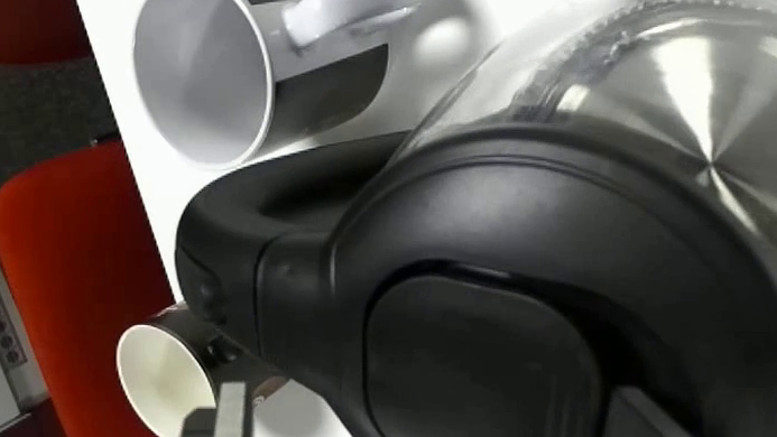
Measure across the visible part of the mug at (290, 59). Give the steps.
Actual size ≈ 12.4 cm
Endpoints: (136, 77), (386, 48)
Apparent size = √((386 - 136)² + (77 - 48)²) = 252 px
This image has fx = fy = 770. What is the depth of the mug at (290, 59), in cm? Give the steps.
Distance from the camera = focal length × actual size / apparent size = 770 × 12.4 / 252 = 37.9 cm
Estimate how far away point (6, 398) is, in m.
2.175
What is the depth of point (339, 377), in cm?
21.0
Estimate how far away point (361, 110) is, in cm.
40.7
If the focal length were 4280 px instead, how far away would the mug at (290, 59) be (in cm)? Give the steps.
Distance from the camera = focal length × actual size / apparent size = 4280 × 12.4 / 252 = 210.6 cm
